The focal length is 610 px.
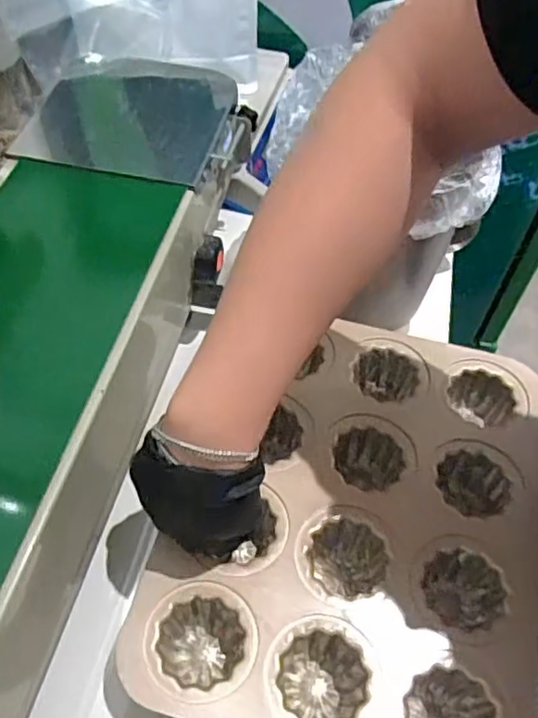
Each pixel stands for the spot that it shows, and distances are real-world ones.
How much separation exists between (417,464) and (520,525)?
0.080 m

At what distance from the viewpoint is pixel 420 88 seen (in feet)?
0.947

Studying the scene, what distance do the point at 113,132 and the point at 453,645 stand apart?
0.483 metres

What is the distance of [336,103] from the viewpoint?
303 mm

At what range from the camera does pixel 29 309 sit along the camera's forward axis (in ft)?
1.861

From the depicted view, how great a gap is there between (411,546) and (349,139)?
0.266 metres

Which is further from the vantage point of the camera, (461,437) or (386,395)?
(386,395)

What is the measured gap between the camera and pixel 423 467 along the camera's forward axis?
45.0 cm

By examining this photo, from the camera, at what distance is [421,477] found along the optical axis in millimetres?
445

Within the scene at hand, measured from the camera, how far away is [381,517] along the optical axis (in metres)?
0.426

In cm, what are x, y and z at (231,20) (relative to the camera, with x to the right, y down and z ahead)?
(-3.9, -35.0, 65.9)

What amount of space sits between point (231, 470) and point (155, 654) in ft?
0.464

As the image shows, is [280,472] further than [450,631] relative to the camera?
Yes

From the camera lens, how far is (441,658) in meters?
0.371

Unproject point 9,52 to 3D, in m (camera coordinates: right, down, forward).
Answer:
(-0.270, -0.318, 0.654)

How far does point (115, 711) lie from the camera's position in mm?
393

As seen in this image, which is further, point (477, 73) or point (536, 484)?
point (536, 484)

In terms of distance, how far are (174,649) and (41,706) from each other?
95 mm

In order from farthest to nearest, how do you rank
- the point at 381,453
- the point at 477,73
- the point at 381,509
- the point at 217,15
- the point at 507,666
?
the point at 217,15 > the point at 381,453 > the point at 381,509 > the point at 507,666 > the point at 477,73

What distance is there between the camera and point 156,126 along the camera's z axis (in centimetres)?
55.5

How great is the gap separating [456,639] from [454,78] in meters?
0.318

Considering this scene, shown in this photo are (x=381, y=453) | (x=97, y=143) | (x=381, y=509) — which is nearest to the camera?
(x=381, y=509)

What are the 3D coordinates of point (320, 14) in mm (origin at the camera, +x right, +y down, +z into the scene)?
(60, -400, 741)
